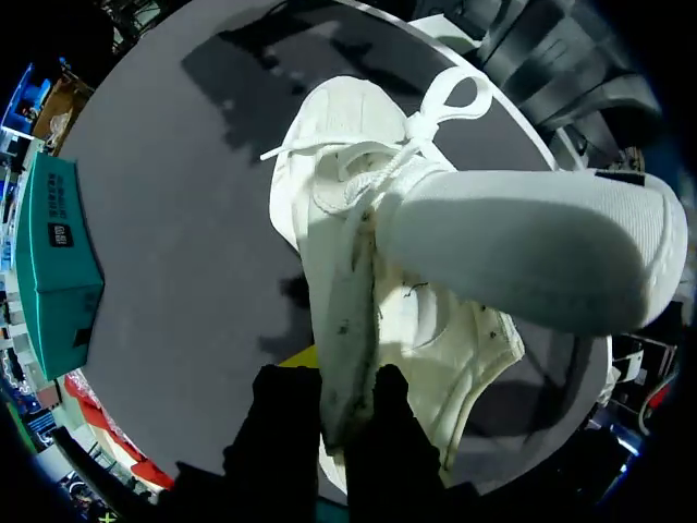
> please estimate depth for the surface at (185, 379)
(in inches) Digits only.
8.7
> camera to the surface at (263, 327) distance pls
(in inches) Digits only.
8.6
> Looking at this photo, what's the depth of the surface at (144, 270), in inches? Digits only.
8.6
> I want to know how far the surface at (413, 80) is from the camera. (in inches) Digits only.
8.4
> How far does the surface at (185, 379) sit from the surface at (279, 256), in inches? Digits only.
8.5
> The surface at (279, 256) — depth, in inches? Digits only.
8.6
